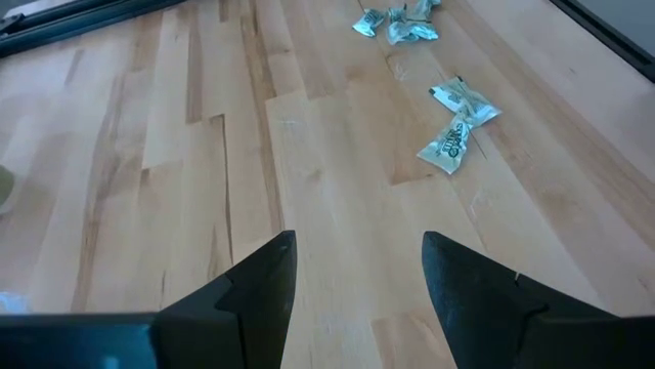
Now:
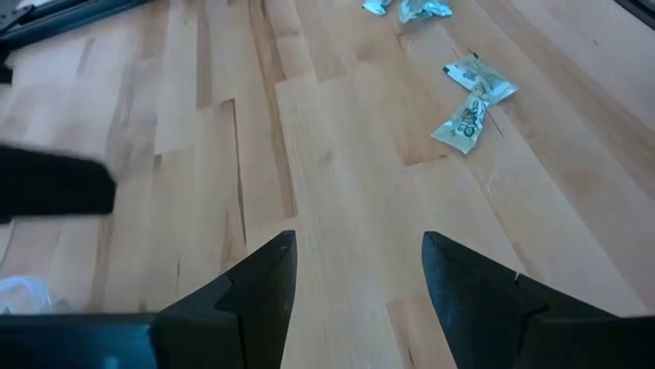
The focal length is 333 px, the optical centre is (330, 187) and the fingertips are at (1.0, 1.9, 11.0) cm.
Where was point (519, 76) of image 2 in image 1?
[501, 100]
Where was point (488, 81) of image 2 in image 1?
[472, 104]
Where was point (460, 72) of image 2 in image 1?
[445, 94]
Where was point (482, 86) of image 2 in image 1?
[466, 109]
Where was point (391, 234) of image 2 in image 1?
[377, 252]
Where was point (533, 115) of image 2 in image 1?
[515, 138]
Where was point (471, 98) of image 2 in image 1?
[455, 120]
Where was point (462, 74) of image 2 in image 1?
[447, 96]
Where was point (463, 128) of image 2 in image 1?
[448, 149]
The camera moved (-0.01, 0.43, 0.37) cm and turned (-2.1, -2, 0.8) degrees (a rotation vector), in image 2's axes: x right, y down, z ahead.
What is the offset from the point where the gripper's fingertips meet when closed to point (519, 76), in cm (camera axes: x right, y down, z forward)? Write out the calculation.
In image 1: (501, 100)
Lens distortion: small
With the camera's turn undone = (501, 100) rotated by (2.1, 2, -0.8) degrees = (517, 82)
Shift in y = 82 − 76 = 6 px, too small to triangulate
Estimated depth ≈ 27.4 cm
Right of the camera ≈ 15.7 cm
Down from the camera ≈ -9.3 cm
Offset = (right, down, depth) − fingertips = (15.7, -9.3, 27.4) − (1.0, 1.9, 11.0) = (14.7, -11.2, 16.4) cm
Between the fingers? no
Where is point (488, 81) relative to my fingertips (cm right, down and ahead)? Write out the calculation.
In image 1: (472, 104)
Lens distortion: small
With the camera's turn undone = (472, 104) rotated by (2.1, 2, -0.8) degrees = (486, 87)
Shift in y = 87 − 81 = 6 px, too small to triangulate
Estimated depth ≈ 26.9 cm
Right of the camera = (x − centre x) × depth / focal length = (488 − 330) × 26.9 / 333 = 12.8 cm
Down from the camera = (y − centre y) × depth / focal length = (81 − 187) × 26.9 / 333 = -8.6 cm
Offset = (right, down, depth) − fingertips = (12.8, -8.6, 26.9) − (1.0, 1.9, 11.0) = (11.8, -10.5, 15.9) cm
Between the fingers? no
